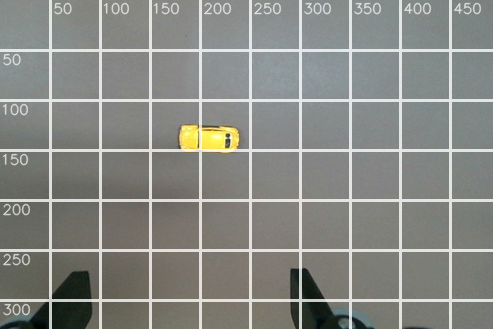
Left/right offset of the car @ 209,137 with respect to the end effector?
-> right 7 mm
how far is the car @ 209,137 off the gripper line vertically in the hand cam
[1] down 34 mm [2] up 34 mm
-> 2
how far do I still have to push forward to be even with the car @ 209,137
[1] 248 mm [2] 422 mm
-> 2
